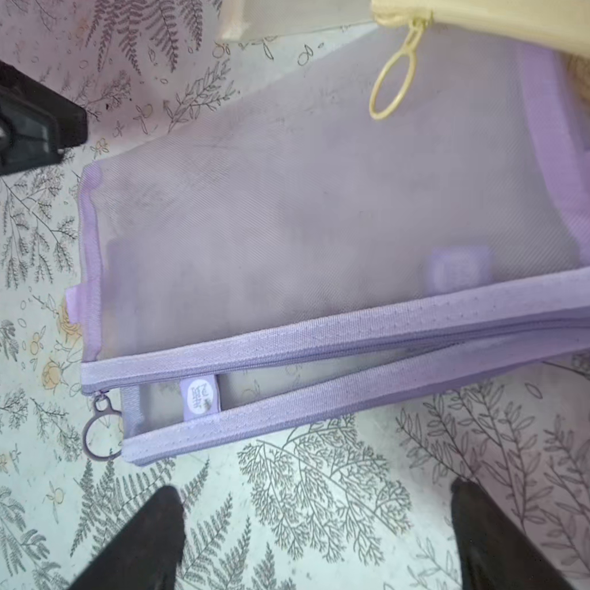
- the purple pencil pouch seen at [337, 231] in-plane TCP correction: Right 0.008 m and up 0.034 m.
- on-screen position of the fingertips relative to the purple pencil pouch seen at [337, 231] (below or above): Below.
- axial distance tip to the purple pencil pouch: 0.098 m.
